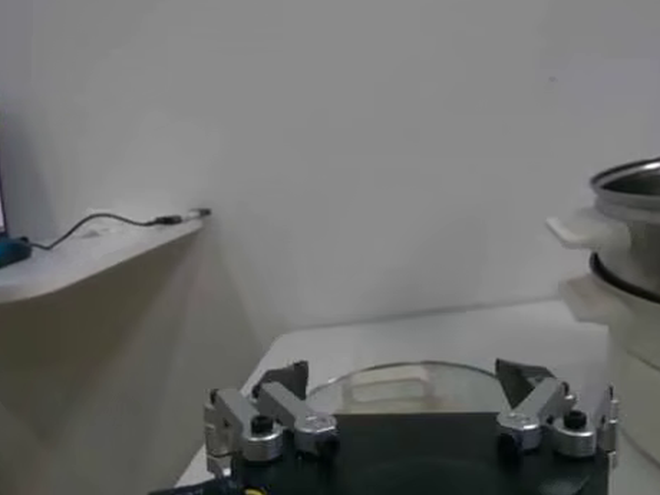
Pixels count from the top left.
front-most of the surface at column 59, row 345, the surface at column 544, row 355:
The surface at column 544, row 355.
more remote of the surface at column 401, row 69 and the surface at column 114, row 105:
The surface at column 114, row 105.
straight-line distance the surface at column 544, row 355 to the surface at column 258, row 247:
461 millimetres.
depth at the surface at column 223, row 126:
745 millimetres.
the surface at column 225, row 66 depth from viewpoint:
721 millimetres.
